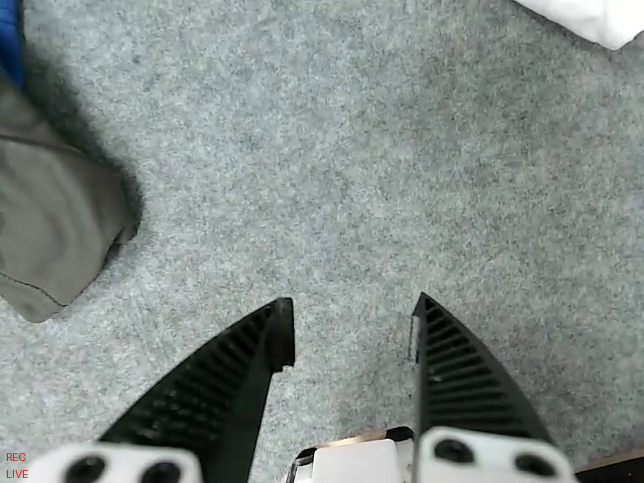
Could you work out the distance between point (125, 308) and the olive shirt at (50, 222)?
approx. 6.3 centimeters

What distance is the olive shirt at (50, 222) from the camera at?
approx. 23.4 centimeters

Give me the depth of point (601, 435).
approx. 23.5 centimeters

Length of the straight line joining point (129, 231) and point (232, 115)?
approx. 8.5 centimeters

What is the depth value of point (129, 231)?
approx. 25.1 centimeters

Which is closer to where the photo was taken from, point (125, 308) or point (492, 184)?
point (492, 184)

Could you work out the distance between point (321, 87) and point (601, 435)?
approx. 22.9 centimeters

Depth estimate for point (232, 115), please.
approx. 24.2 centimeters

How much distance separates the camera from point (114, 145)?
approx. 25.2 centimeters

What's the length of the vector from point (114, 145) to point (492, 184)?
approx. 20.1 centimeters

